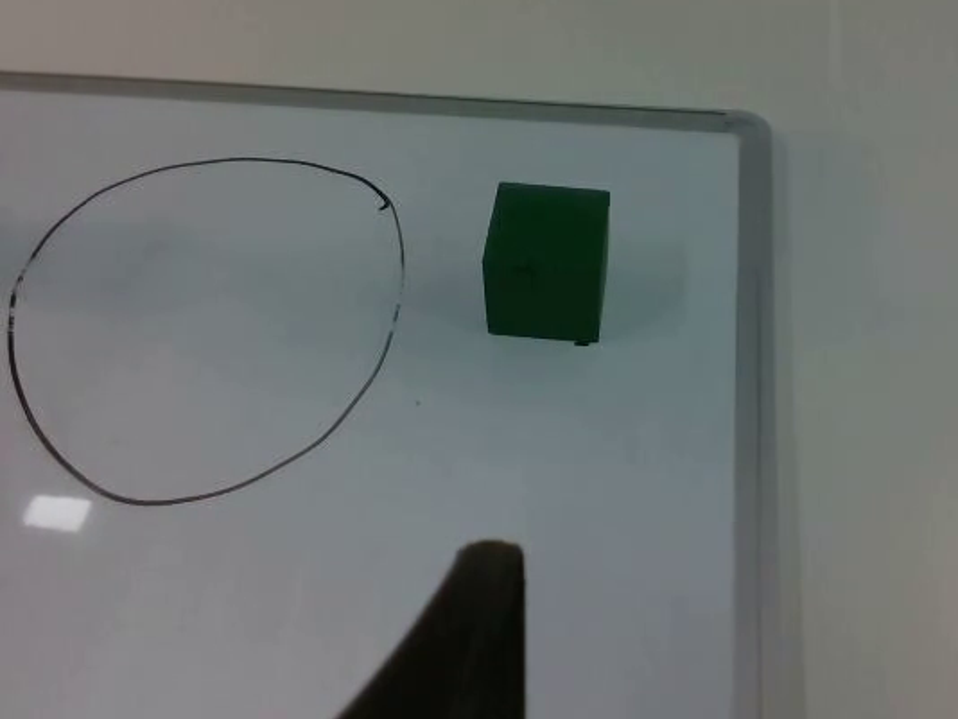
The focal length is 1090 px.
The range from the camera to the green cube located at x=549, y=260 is 45 centimeters.
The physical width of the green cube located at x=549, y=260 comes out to 5 centimeters.
